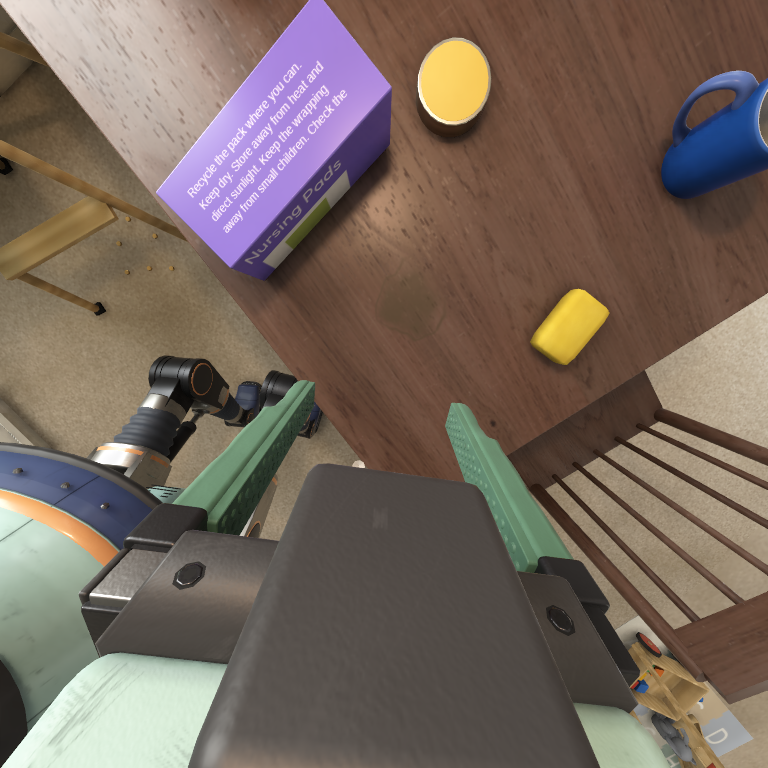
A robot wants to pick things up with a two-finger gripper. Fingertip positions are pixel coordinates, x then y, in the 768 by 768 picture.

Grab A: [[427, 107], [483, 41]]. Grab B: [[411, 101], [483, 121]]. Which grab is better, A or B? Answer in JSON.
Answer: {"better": "B", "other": "finger_hits_object"}

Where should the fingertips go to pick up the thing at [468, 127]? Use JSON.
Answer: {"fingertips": [[411, 100], [485, 114]]}

